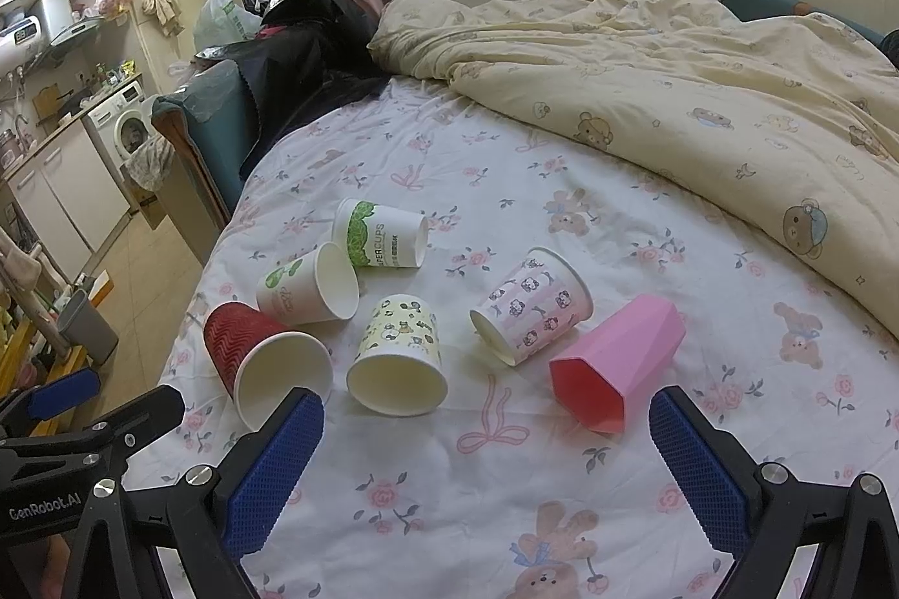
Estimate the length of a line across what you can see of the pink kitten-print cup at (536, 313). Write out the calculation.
Physical span ≈ 5.6 cm
Edge pixels: (507, 278), (557, 339)
Span in the image = √((557 − 507)² + (339 − 278)²) = 79 px
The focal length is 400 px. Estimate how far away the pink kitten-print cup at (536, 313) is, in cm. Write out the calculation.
Distance = focal length × physical span ÷ span in the image = 400 × 5.6 ÷ 79 = 28.4 cm
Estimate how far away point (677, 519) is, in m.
0.193
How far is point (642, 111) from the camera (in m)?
0.414
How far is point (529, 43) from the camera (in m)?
0.640
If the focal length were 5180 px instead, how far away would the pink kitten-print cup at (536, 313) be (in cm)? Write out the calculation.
Distance = focal length × physical span ÷ span in the image = 5180 × 5.6 ÷ 79 = 367.2 cm
